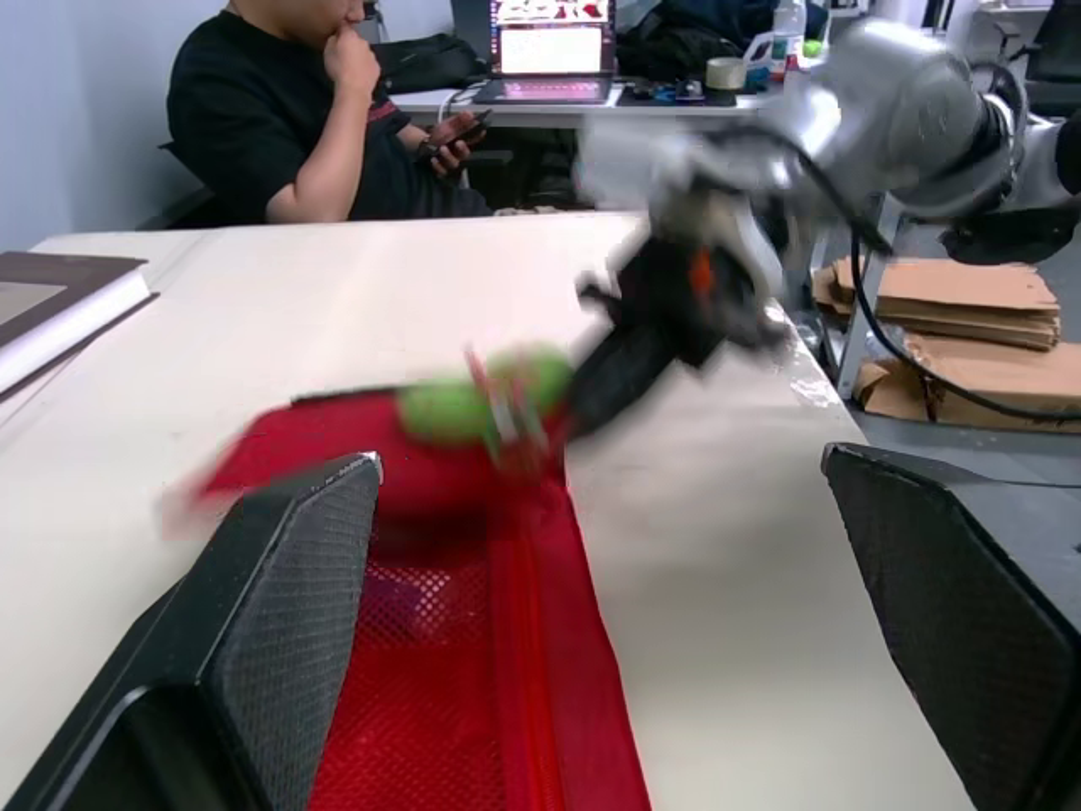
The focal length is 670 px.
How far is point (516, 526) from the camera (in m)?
0.34
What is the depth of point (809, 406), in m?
0.41
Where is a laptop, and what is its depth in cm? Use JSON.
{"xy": [553, 46], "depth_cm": 135.0}
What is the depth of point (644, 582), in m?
0.31
